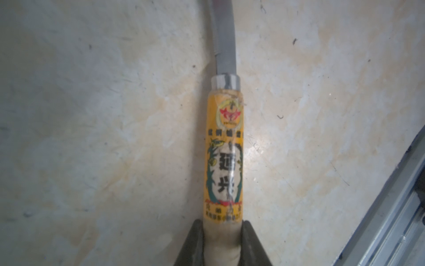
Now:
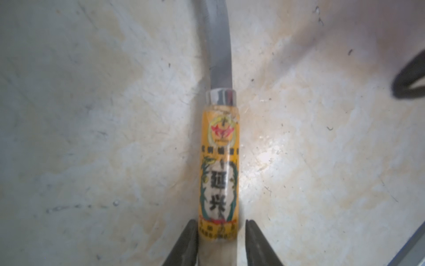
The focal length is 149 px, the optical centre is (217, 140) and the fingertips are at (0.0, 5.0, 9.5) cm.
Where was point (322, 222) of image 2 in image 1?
[280, 212]
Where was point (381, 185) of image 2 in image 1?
[333, 170]
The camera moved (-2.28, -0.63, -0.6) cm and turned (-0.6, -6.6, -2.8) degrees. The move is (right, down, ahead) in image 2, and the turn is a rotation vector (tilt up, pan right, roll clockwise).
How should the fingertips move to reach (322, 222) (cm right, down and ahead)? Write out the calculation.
Match in image 1: (280, 212)
Lens distortion: small
With the camera's turn undone = (280, 212) rotated by (0.6, 6.6, 2.8) degrees = (297, 218)
Parallax in x = 297 - 322 = -25 px
Pixels from centre = 297 - 217 = 80 px
Depth = (focal length * move right - pixels from centre * move ahead) / parallax = (149 * (-2.28) - 80 * (-0.6)) / (-25) = (-339.72 - (-48)) / (-25) = -291.72 / (-25) = 11.7 cm
Right of the camera: about 8.3 cm
Down from the camera: about 6.0 cm
Offset = (right, down, depth) - fingertips = (8.3, 6.0, 11.7) - (0.0, 5.0, 9.5) = (8.3, 1.0, 2.2) cm
Is that point where the fingertips would close? no
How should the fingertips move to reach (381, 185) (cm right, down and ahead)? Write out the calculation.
Match in image 1: (333, 170)
Lens distortion: small
With the camera's turn undone = (333, 170) rotated by (0.6, 6.6, 2.8) degrees = (361, 178)
Parallax in x = 361 - 381 = -20 px
Pixels from centre = 361 - 217 = 144 px
Depth = (focal length * move right - pixels from centre * move ahead) / parallax = (149 * (-2.28) - 144 * (-0.6)) / (-20) = (-339.72 - (-86.4)) / (-20) = -253.32 / (-20) = 12.7 cm
Right of the camera: about 14.1 cm
Down from the camera: about 3.5 cm
Offset = (right, down, depth) - fingertips = (14.1, 3.5, 12.7) - (0.0, 5.0, 9.5) = (14.1, -1.5, 3.2) cm
Is that point where the fingertips would close? no
